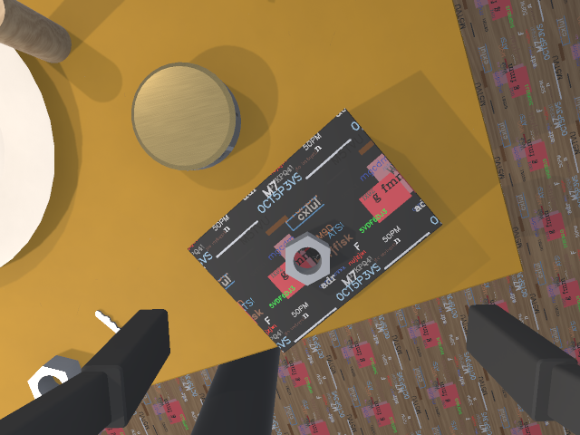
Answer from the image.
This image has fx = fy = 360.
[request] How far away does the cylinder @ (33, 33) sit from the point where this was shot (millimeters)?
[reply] 274mm
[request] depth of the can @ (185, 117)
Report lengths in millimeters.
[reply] 290mm
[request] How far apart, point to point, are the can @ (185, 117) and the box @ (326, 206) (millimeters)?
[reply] 133mm
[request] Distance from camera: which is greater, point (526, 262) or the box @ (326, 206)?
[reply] Point (526, 262)
